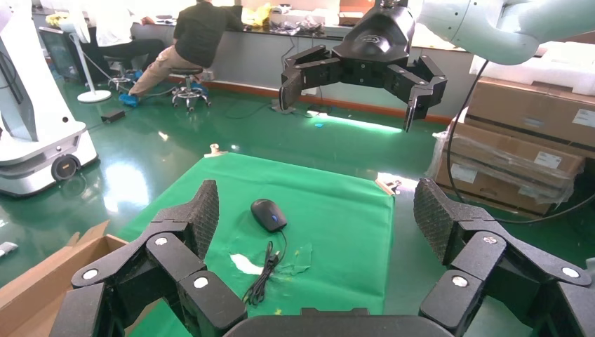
Estimate how far from the lens the mouse is. No need to be exact.
Around 72cm.
Measure the width of the mouse from the image. No need to be exact.
Around 6cm.
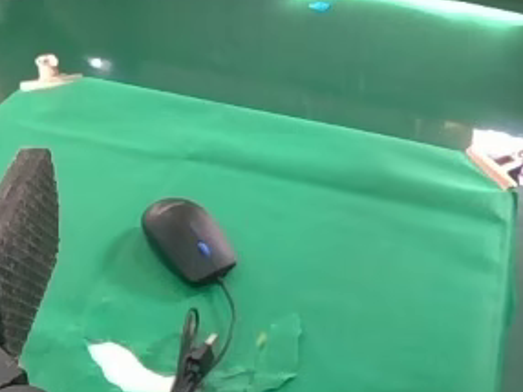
Estimate how far from the lens the mouse is. No need to be exact.
Around 72cm.
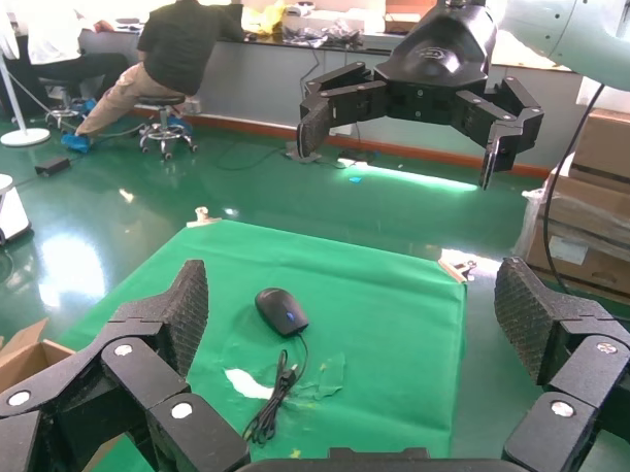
Estimate how far from the lens the mouse is. No need to be exact.
Around 72cm.
